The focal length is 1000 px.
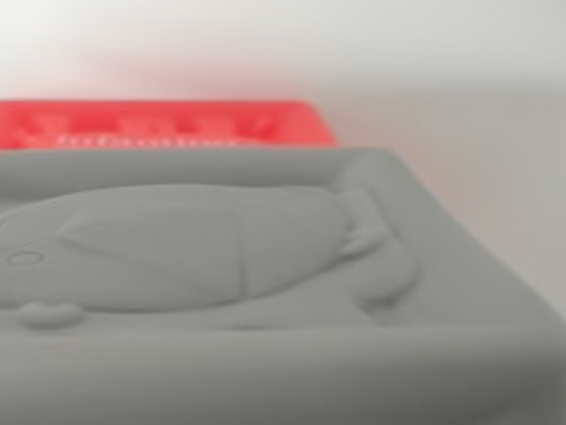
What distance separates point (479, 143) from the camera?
0.167 meters

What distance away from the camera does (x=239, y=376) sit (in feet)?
0.239

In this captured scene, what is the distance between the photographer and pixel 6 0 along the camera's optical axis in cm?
15.2

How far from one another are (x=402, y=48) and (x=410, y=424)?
0.095 metres

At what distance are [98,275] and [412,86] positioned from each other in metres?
0.087

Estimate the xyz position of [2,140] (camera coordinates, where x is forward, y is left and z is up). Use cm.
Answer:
(13.9, 4.0, 1.0)

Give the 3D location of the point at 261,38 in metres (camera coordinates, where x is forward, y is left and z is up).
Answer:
(0.158, 0.003, 0.027)

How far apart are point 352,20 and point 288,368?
9.5 cm

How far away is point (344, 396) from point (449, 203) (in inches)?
3.89

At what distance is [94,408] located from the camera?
0.234 feet

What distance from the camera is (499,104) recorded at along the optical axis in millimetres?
165

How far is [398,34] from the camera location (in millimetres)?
160

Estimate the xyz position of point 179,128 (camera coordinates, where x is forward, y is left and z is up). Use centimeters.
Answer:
(14.6, 1.5, 1.2)

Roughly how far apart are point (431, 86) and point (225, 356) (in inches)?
3.89

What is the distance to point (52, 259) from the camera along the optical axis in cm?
9.0

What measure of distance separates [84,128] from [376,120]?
48 millimetres

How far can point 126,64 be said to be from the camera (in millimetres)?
156

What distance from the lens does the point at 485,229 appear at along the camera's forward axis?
171mm
